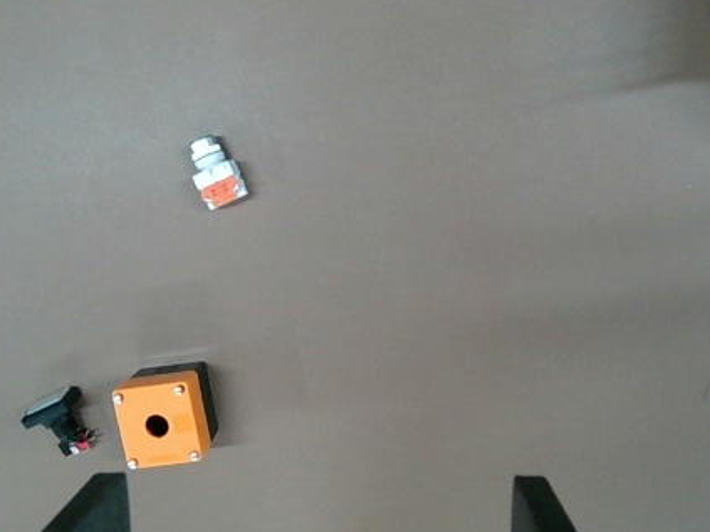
(1) dist the spot at (534,135) to the black-stemmed button @ (56,418), in cm? Digits only.
Solution: 53.1
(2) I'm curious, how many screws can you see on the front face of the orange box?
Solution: Four screws
(3) How far is the spot at (249,286) away from the spot at (145,526), in cm? Digits only.
Solution: 28.3
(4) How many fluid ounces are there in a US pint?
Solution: There are 16 US fluid ounces in a US pint.
(5) Could you estimate how far the black-stemmed button @ (56,418) is from the camera, in cm? Digits only.
Solution: 63.1
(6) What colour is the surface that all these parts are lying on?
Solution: Greyish brown
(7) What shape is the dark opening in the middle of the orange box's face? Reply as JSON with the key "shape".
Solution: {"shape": "circle"}
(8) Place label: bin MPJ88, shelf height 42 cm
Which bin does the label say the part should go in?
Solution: Bin MPJ88
